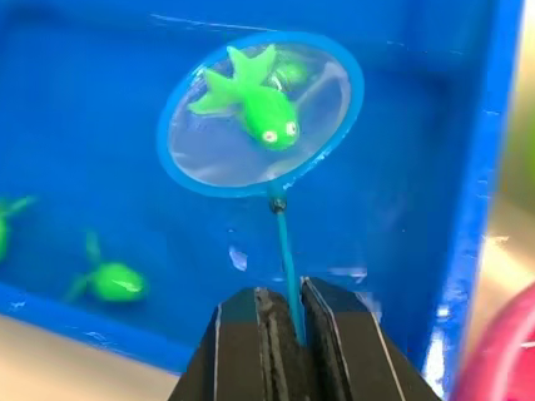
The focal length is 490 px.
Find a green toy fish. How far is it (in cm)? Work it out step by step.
Pixel: (267, 114)
Endpoints: (242, 121), (276, 50)
Size in pixels = sqrt((276 - 242)^2 + (121 - 50)^2) = 79 px
Actual size: about 2.9 cm
Depth = focal length * actual size / size in pixels = 490 * 2.9 / 79 = 18.0 cm
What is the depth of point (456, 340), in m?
0.13
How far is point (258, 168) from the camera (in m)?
0.17
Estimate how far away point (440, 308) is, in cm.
13.6
